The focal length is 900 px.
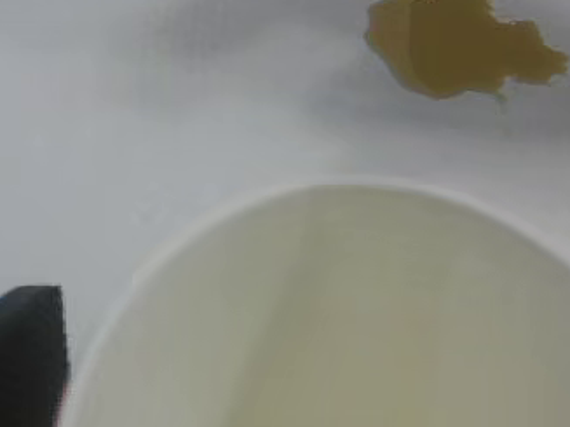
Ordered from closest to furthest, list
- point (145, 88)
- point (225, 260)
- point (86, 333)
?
point (225, 260)
point (86, 333)
point (145, 88)

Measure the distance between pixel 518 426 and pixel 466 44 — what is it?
174 millimetres

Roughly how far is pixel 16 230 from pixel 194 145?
50 mm

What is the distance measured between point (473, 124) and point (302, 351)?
0.446ft

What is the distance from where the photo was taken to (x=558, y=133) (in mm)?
249

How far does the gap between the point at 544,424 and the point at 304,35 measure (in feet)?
0.60

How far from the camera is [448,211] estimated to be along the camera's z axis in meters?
0.12

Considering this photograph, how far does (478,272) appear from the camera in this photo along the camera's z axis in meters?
0.12

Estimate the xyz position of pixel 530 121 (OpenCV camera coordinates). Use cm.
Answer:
(7.0, -2.6, 25.2)

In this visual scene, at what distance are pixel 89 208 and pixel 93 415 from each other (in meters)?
0.13

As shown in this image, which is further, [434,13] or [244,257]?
[434,13]

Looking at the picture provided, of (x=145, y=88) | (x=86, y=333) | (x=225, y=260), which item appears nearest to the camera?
(x=225, y=260)

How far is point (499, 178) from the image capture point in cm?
23.5

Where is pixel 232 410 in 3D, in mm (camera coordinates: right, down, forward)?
(-7, 28, 133)

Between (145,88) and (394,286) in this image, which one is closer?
(394,286)

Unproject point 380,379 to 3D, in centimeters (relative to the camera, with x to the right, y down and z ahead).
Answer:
(1.4, 2.5, 13.7)

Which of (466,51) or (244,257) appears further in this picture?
(466,51)

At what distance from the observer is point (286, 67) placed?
27.1 centimetres

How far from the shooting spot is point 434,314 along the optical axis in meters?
0.13

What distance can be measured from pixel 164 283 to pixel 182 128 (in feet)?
0.47

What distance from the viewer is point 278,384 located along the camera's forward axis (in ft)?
0.45

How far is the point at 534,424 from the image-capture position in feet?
0.40

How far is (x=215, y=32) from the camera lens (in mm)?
283
